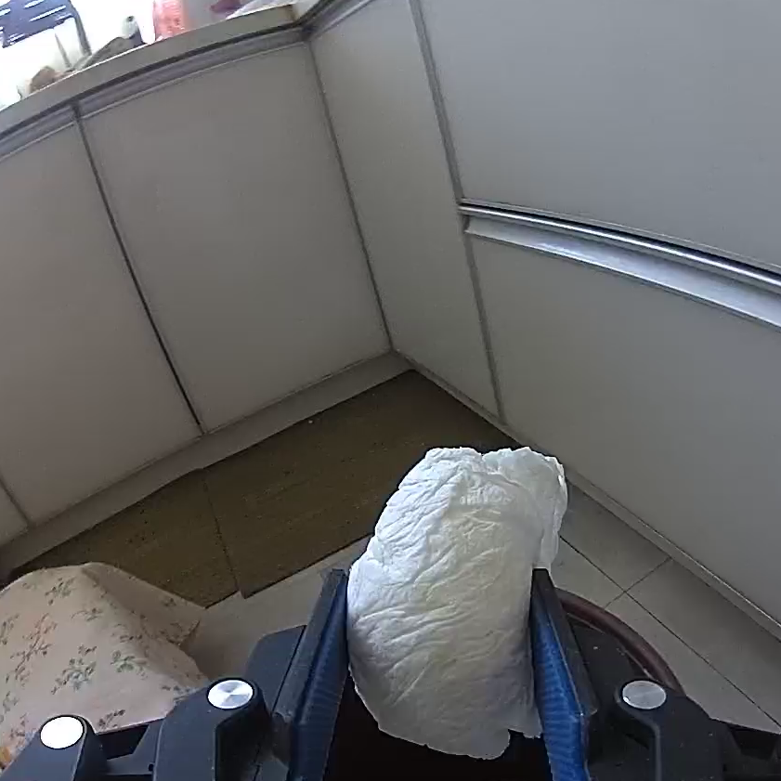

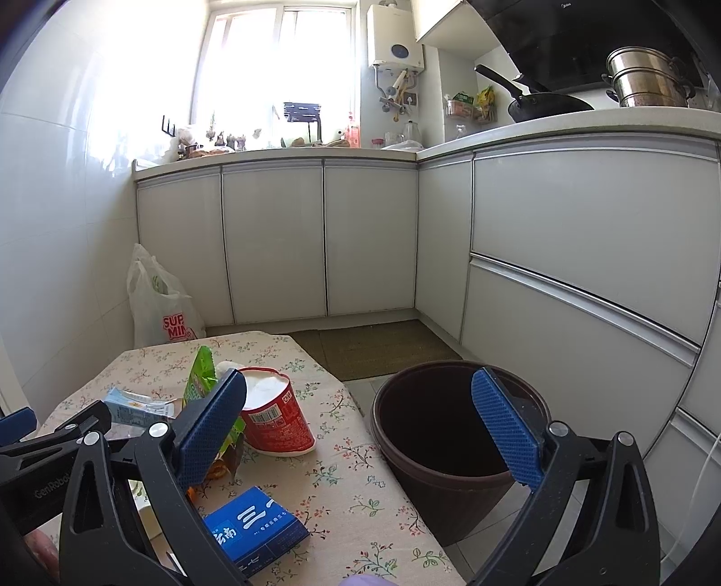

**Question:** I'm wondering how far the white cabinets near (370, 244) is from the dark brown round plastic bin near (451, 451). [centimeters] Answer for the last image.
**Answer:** 85.1 centimetres

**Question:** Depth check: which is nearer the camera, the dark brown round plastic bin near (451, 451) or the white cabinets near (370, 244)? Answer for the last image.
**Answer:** the dark brown round plastic bin

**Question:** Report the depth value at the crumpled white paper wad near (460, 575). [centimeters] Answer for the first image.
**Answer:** 10.1 centimetres

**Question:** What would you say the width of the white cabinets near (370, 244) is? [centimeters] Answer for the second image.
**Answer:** 38.9 centimetres

